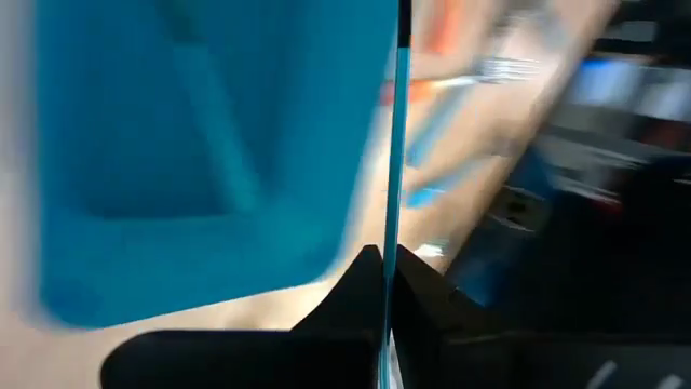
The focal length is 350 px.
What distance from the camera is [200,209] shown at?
0.638 ft

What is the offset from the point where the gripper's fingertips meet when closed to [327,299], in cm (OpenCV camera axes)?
(-1.4, 0.1, -4.0)

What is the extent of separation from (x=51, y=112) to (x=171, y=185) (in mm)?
56

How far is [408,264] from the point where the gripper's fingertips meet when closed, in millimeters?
22

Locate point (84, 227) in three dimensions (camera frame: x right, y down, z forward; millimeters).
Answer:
(-123, 13, 162)

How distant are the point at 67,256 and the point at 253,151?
101mm

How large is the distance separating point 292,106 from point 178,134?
6.4 centimetres

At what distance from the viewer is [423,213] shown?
0.34m

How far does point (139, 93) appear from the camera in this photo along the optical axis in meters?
0.15

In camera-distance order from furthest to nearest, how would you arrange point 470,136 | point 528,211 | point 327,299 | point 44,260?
point 528,211 > point 470,136 > point 44,260 > point 327,299

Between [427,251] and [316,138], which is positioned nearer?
[316,138]

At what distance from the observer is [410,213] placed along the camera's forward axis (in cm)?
32.5

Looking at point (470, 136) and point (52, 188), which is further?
point (470, 136)

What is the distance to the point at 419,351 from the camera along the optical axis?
2.72 inches

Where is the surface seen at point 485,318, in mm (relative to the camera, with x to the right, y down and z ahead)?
(24, 21, 62)

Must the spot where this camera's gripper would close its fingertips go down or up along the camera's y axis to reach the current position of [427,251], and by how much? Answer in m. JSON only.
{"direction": "down", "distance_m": 0.037}

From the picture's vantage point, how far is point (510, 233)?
16.53 inches

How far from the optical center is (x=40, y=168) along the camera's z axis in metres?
0.14

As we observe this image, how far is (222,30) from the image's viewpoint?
0.547 feet

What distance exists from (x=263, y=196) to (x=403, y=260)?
0.466 feet

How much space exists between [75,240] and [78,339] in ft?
0.20

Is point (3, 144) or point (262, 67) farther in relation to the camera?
point (262, 67)

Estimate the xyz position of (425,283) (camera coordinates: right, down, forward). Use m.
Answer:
(0.017, 0.019, 0.077)

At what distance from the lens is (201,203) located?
194 mm

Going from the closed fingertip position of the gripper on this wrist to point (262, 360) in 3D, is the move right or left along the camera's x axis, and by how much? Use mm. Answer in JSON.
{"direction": "left", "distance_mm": 19}

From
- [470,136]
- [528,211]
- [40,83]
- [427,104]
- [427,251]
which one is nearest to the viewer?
[40,83]

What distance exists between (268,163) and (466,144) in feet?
0.70
